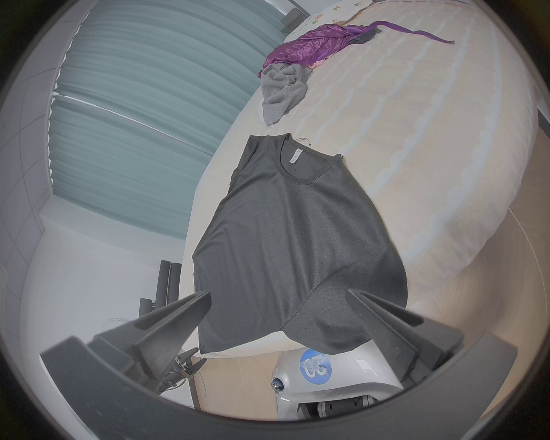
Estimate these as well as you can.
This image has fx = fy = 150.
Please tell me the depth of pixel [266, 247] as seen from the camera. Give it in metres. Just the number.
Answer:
0.261
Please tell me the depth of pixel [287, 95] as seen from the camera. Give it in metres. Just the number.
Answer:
0.325
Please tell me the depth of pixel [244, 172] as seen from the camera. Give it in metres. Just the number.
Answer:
0.437
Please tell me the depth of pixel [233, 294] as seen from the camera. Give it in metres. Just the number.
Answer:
0.294
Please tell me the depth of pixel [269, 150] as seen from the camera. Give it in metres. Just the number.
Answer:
0.358
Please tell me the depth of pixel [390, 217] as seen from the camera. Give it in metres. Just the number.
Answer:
0.129
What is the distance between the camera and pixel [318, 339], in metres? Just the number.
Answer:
0.144
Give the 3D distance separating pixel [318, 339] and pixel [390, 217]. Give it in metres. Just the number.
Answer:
0.160
